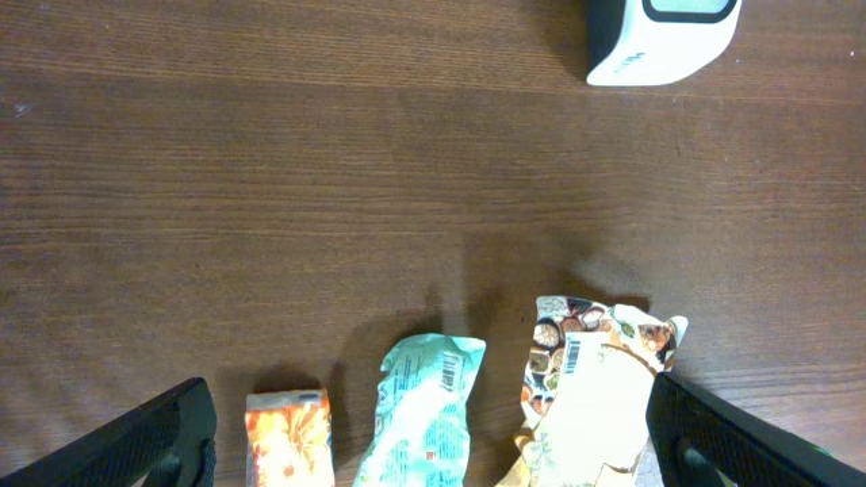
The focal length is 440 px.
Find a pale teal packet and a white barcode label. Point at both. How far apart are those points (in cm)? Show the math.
Pale teal packet: at (416, 455), depth ≈ 28.7 cm
White barcode label: at (452, 360), depth ≈ 29.0 cm
Gap across the image ≈ 6.6 cm
Depth gap = 29.0 - 28.7 = 0.3 cm
Distance = √(gap across the image² + depth gap²) = √(6.6² + 0.3²) = 6.6 cm
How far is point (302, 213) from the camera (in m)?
0.30
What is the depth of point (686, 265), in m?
0.37
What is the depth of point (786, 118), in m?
0.39
